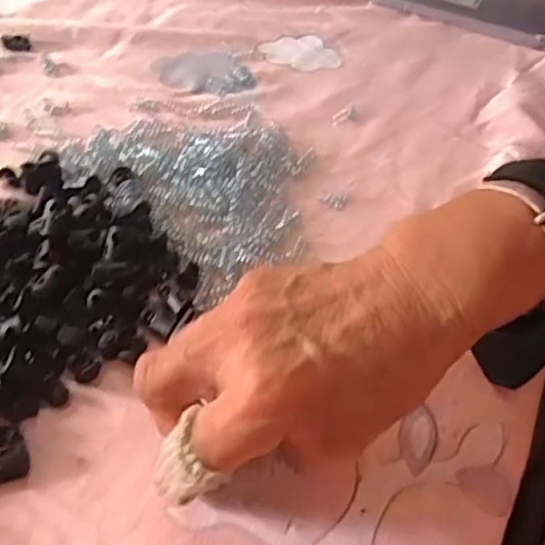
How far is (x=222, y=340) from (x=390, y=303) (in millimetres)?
63

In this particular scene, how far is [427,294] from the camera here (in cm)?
23.6

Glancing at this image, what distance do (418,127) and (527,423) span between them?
0.677 feet

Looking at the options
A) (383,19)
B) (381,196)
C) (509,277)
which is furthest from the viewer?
(383,19)

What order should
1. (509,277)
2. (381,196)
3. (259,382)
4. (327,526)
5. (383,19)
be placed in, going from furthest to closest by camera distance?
(383,19) > (381,196) > (327,526) > (509,277) > (259,382)

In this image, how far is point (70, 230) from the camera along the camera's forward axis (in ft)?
1.124

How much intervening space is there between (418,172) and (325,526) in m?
0.214

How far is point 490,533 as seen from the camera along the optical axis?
265 millimetres

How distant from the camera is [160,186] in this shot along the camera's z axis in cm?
37.5

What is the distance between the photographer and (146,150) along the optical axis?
38.9cm

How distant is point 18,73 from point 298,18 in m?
0.217

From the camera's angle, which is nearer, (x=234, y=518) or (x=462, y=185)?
(x=234, y=518)

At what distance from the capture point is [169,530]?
0.887 ft

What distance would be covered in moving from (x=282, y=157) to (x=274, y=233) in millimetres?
60

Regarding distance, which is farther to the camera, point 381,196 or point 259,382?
point 381,196

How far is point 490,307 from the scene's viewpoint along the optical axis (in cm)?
24.0

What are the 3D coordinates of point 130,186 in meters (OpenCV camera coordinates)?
(-0.084, -0.052, 0.373)

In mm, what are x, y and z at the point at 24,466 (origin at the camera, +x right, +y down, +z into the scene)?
(-105, 81, 285)

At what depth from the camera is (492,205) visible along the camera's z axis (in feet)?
0.824

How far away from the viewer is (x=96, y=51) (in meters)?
0.470

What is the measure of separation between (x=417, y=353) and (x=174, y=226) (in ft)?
0.586

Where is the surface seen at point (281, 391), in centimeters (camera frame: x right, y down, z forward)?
(0.3, 4.0, 21.7)

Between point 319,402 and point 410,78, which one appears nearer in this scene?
point 319,402
